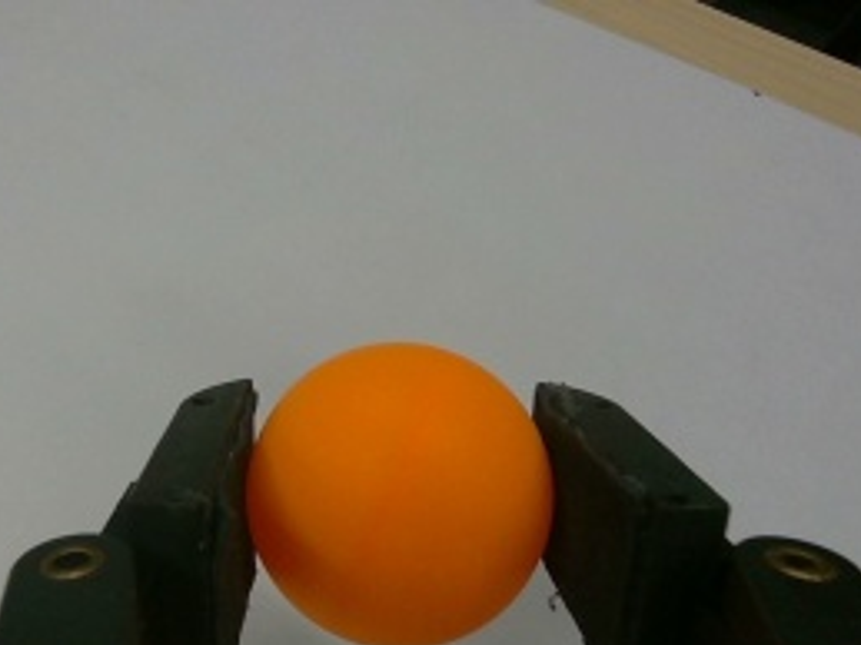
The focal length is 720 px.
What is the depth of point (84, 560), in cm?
7.1
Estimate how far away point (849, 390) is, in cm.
19.5
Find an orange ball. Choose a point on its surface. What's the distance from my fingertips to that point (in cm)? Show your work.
Where the fingertips would meet: pixel (391, 453), depth: about 11.2 cm
Orange ball: pixel (400, 470), depth: about 8.2 cm
Forward = object depth - fingertip depth = 8.2 - 11.2 = -3.0 cm
Right of the fingertips: about -0.1 cm
Down from the fingertips: about 0.0 cm
Distance = sqrt(forward^2 + right^2 + down^2) = sqrt((-3.0)^2 + (-0.1)^2 + 0.0^2) = 3.0 cm
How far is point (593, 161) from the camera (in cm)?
23.7
